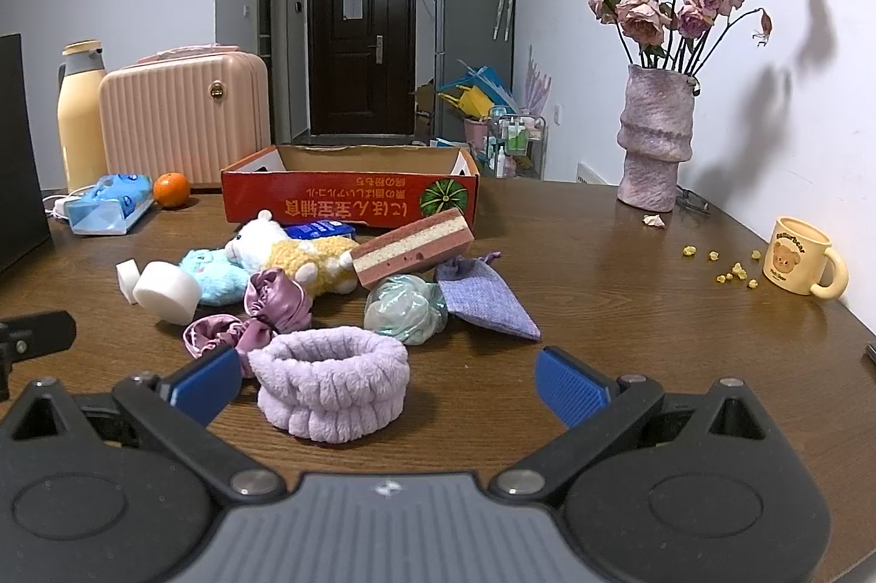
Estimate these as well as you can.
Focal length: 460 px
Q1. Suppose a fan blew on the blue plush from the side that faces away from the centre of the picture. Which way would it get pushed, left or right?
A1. right

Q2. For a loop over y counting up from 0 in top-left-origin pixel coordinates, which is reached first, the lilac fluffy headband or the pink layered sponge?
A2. the pink layered sponge

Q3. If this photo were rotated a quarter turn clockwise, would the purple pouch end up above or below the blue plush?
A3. below

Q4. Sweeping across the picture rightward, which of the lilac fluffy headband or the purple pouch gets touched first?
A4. the lilac fluffy headband

